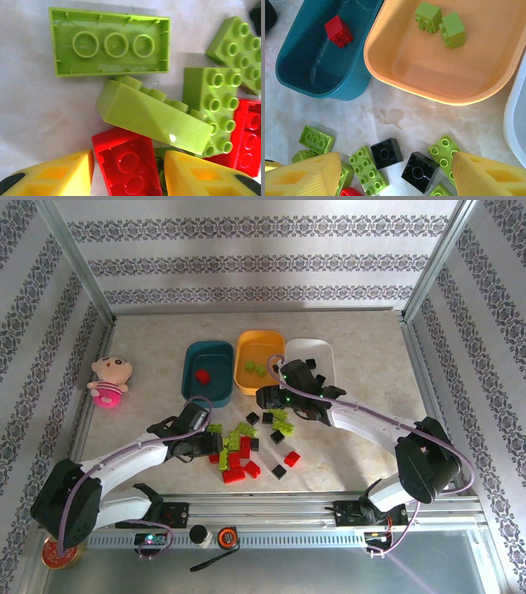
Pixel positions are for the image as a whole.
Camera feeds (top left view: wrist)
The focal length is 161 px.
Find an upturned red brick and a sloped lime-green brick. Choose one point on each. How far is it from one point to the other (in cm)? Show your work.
Upturned red brick: at (126, 171), depth ≈ 8.9 cm
Sloped lime-green brick: at (151, 116), depth ≈ 7.9 cm
Gap in the image plane ≈ 3.4 cm
Depth gap = 8.9 - 7.9 = 1.0 cm
Straight-line distance = sqrt(gap in the image plane^2 + depth gap^2) = sqrt(3.4^2 + 1.0^2) = 3.5 cm
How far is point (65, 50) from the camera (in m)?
0.08
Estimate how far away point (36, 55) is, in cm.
8.5
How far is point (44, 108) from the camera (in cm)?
9.2
